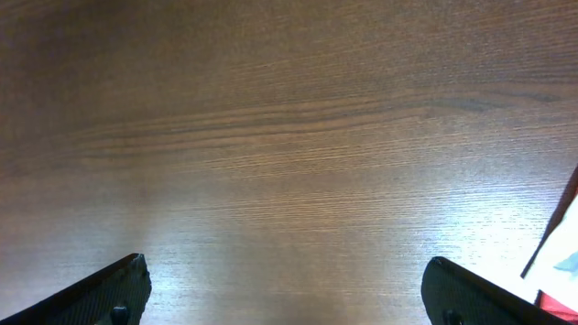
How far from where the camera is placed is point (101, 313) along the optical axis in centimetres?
7.1

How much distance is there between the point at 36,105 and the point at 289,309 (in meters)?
0.385

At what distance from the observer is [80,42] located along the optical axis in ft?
1.044

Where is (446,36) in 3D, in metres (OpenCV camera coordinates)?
(0.133, -0.107, 0.250)

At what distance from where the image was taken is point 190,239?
1.136 feet

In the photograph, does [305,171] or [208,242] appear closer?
[305,171]

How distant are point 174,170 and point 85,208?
14.1 centimetres

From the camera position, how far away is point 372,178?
28.9 cm

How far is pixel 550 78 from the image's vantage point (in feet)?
0.796

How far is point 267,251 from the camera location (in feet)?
1.081

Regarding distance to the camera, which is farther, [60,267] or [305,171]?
[60,267]

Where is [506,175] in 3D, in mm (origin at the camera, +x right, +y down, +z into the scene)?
(194, 11, 265)

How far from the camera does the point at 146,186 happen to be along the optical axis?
342 mm

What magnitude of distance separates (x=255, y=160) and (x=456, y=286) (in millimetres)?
246

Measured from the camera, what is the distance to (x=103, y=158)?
345 millimetres

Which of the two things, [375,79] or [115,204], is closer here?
[375,79]

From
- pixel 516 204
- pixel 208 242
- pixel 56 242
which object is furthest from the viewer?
pixel 56 242

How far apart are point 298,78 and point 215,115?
0.093 metres

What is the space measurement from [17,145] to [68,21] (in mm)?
173

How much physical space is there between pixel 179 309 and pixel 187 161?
19.7cm

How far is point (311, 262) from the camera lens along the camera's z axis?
1.057ft

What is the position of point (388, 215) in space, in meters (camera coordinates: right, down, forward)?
(0.099, 0.052, 0.294)

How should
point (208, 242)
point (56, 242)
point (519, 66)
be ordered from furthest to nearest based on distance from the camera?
point (56, 242), point (208, 242), point (519, 66)
